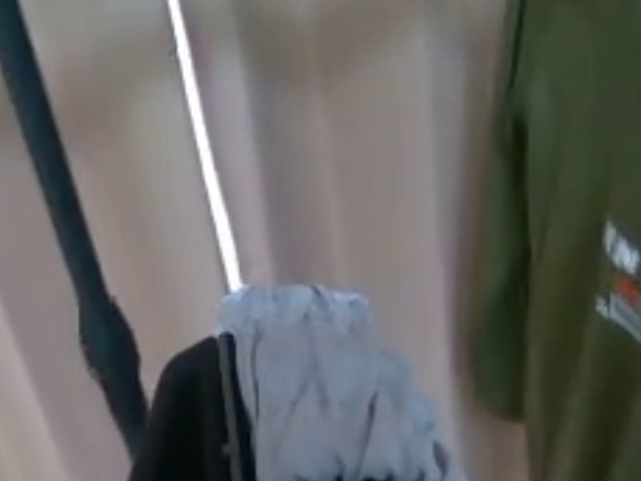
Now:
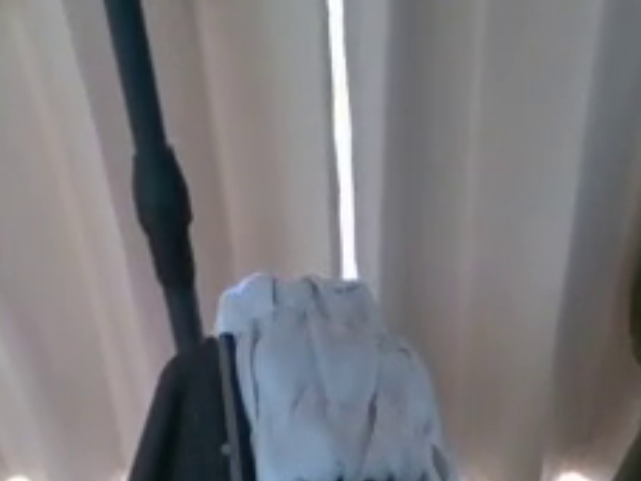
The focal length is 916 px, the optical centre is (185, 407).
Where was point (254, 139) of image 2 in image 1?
[150, 280]
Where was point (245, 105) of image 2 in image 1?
[137, 251]
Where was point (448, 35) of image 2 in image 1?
[309, 155]
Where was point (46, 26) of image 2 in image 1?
out of view
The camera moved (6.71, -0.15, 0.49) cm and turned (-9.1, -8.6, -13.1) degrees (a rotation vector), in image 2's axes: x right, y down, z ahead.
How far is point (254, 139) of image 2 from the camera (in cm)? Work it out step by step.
Match in image 1: (150, 280)
Lens distortion: small
Without the rotation = (150, 280) rotated by (9.1, 8.6, 13.1) degrees = (337, 138)
Shift in x = 337 - 254 = 83 px
Pixels from centre = 337 - 185 = 152 px
Depth = (focal length * move right - pixels from centre * move ahead) / shift = (916 * 6.71 - 152 * 0.49) / 83 = (6146.36 - 74.48) / 83 = 6071.88 / 83 = 73.2 cm
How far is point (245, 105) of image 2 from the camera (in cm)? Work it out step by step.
Match in image 1: (137, 251)
Lens distortion: small
Without the rotation = (137, 251) rotated by (9.1, 8.6, 13.1) degrees = (330, 104)
Shift in x = 330 - 245 = 85 px
Pixels from centre = 330 - 185 = 145 px
Depth = (focal length * move right - pixels from centre * move ahead) / shift = (916 * 6.71 - 145 * 0.49) / 85 = (6146.36 - 71.05) / 85 = 6075.31 / 85 = 71.5 cm
